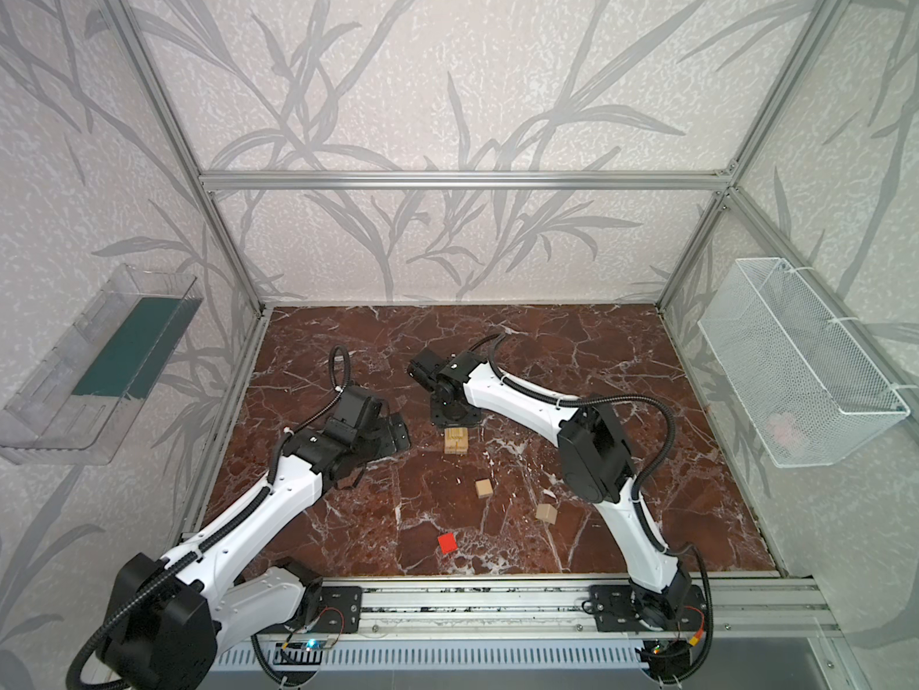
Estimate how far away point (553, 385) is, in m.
1.068
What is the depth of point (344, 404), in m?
0.636
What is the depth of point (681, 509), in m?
0.871
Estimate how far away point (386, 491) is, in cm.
89.4
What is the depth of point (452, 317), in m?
1.216
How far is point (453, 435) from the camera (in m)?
0.914
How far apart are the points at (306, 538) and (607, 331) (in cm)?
90.6
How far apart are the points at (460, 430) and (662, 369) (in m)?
0.574
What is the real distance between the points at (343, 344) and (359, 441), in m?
0.524
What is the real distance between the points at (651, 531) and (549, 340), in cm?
61.1
